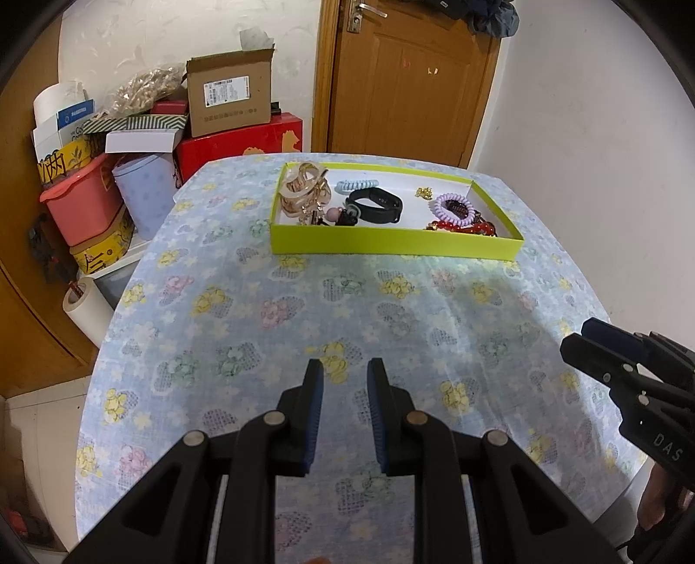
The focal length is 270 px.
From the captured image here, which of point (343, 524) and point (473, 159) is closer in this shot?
point (343, 524)

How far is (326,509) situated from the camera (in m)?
0.115

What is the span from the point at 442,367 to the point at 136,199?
31.67 inches

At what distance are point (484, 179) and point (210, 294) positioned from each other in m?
0.520

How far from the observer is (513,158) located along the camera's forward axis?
3.433ft

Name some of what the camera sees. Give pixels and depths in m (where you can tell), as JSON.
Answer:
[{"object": "pale blue coil tie", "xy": [356, 185]}, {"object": "lilac coil tie", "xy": [454, 208]}, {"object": "worktop", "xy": [304, 330], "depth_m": 0.193}, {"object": "shallow lime-green tray", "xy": [391, 247], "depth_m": 0.250}, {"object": "black wristband", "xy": [376, 204]}]

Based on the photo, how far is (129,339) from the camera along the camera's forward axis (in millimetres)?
167

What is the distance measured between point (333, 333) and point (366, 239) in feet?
0.315

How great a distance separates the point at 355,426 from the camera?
0.494 ft

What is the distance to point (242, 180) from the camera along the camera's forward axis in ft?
1.130

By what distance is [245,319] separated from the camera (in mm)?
194

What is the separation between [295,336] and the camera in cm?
18.9

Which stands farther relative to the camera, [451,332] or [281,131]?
[281,131]

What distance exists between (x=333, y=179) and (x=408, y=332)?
240 millimetres

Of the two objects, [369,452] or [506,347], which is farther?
[506,347]

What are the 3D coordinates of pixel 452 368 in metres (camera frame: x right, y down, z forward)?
(0.081, 0.052, 0.182)

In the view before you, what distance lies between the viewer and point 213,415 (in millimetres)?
143

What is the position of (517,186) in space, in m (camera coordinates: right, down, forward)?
(0.906, -0.581, 1.093)
